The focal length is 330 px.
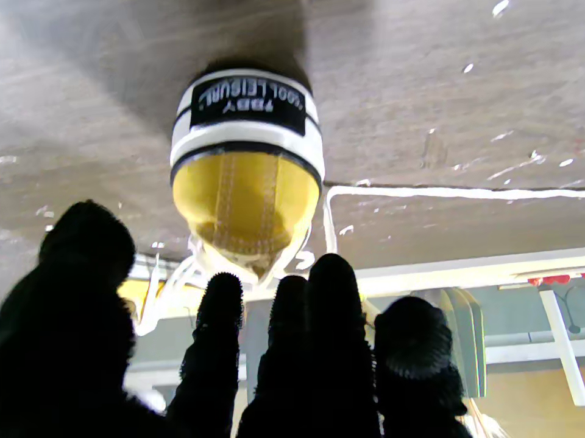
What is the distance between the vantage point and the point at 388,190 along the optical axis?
26.9 centimetres

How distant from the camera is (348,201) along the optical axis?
0.28 meters

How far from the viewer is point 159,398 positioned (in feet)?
1.93

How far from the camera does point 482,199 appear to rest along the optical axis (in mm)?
303

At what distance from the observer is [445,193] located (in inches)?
11.22

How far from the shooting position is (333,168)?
0.750 feet

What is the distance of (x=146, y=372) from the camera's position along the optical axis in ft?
2.00

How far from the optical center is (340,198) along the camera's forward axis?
0.28m
